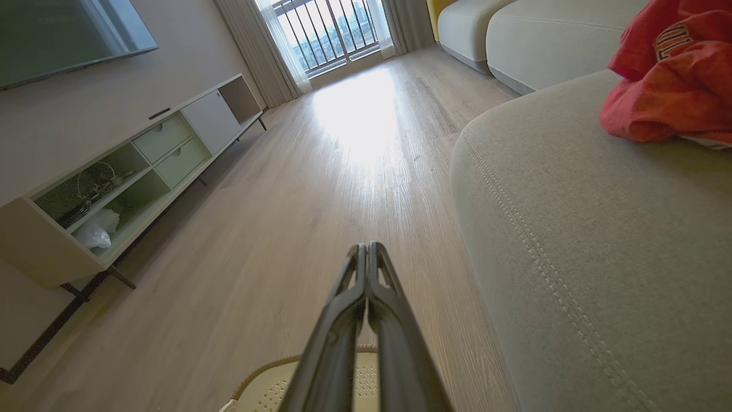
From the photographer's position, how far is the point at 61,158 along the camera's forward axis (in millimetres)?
1272

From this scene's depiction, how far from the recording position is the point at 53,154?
4.082 feet

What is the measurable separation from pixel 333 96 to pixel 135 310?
225.4cm

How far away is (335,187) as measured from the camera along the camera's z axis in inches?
48.12

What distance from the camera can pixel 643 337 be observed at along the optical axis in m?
0.158

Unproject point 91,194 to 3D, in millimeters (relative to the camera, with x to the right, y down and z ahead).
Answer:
(-1176, -52, 1186)

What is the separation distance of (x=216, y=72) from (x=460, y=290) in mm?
2871

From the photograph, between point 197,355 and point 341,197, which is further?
point 341,197

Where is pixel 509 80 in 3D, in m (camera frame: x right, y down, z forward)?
(0.638, -0.555, 1.242)

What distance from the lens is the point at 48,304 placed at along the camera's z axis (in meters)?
1.125

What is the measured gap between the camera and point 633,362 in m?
0.155

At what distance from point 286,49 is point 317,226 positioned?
9.368ft

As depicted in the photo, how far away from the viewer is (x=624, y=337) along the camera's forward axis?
0.538 feet

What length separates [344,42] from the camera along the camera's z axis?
322.8cm

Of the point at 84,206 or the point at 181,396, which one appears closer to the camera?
the point at 181,396

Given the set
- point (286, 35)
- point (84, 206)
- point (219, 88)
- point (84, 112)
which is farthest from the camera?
point (286, 35)

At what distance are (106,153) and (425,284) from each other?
139.9cm

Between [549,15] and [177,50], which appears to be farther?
[177,50]

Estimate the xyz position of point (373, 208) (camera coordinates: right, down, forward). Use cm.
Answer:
(2.8, 0.9, 98.9)

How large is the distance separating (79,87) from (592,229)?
216.5 centimetres

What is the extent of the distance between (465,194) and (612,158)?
183mm

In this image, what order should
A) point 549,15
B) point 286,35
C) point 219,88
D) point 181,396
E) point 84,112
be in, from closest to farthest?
point 181,396, point 549,15, point 84,112, point 219,88, point 286,35

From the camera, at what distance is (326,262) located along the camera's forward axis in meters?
0.859
